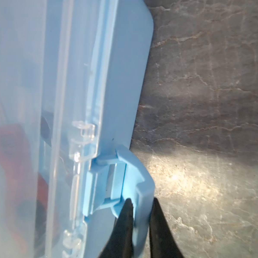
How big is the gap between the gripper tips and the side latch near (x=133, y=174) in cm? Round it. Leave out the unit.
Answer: 2
